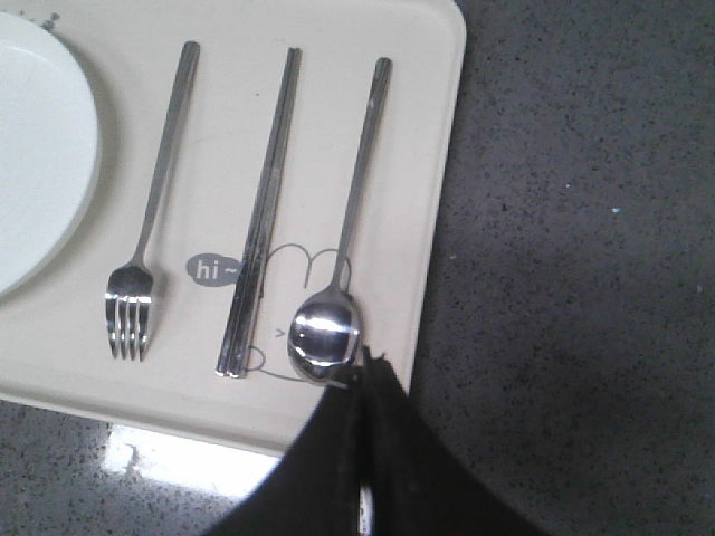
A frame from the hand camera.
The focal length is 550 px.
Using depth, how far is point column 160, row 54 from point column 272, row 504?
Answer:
31.9 centimetres
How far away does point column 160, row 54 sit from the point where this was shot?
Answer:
32.9 centimetres
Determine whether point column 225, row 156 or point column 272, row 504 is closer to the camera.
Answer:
Point column 272, row 504
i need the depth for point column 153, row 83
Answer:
32.5 centimetres
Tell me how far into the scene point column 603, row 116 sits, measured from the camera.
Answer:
30.4 centimetres
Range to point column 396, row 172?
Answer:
30.3 centimetres
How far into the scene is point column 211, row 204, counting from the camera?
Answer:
30.6 centimetres
